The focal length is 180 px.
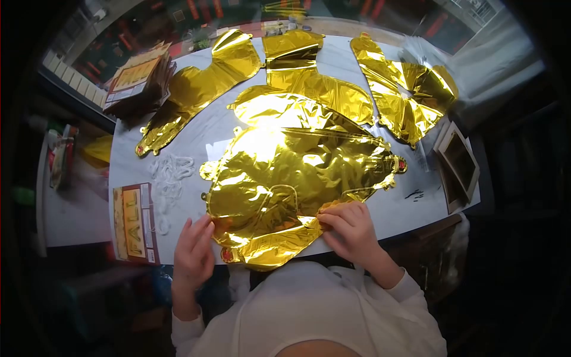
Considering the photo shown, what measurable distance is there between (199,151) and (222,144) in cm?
5.5

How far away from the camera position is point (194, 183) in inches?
13.79

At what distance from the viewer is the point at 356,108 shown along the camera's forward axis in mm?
379

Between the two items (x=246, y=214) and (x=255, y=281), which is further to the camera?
(x=255, y=281)

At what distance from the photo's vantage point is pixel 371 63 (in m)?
0.40

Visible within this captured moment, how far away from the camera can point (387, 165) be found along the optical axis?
37.2 centimetres

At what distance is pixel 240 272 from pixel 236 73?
22.36 inches

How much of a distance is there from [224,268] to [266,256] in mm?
461

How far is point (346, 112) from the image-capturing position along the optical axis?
14.92 inches

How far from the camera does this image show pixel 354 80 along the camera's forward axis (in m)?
0.40

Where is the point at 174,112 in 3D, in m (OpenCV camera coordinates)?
(-0.297, -0.195, 0.364)

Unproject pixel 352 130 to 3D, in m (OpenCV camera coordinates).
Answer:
(0.134, -0.130, 0.372)

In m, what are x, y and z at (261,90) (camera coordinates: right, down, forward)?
(-0.069, -0.230, 0.375)

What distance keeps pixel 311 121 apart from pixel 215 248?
13.06 inches

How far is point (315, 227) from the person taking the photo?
0.35 meters

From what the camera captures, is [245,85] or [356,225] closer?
[356,225]

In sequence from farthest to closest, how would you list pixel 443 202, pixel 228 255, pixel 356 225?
pixel 443 202 → pixel 228 255 → pixel 356 225

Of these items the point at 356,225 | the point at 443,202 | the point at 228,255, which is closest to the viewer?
the point at 356,225

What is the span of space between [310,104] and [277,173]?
16.7 centimetres

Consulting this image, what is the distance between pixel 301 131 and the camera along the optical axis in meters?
0.36

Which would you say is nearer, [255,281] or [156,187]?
[156,187]

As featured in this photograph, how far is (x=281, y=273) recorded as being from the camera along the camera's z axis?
0.40 m

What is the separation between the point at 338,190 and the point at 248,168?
186mm
